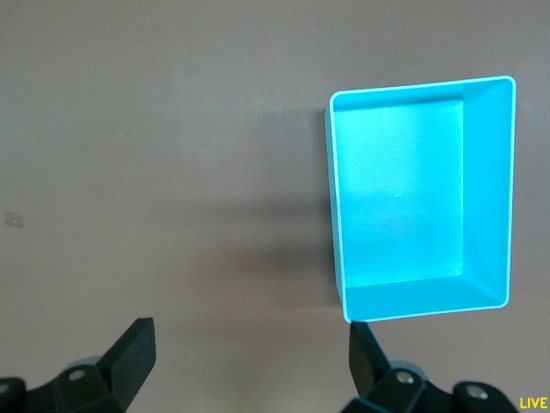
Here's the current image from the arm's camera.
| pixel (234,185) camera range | 53.9 cm |
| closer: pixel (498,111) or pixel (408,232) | pixel (498,111) |
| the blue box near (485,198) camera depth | 50.1 cm |
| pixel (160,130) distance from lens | 52.2 cm |
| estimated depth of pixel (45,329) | 57.3 cm |
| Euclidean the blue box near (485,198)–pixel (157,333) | 58.1 cm |
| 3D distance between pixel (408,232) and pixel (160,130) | 43.8 cm |
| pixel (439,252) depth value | 56.6 cm |
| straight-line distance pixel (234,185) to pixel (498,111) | 39.8 cm |
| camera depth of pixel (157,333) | 57.9 cm |
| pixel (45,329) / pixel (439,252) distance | 69.4 cm |
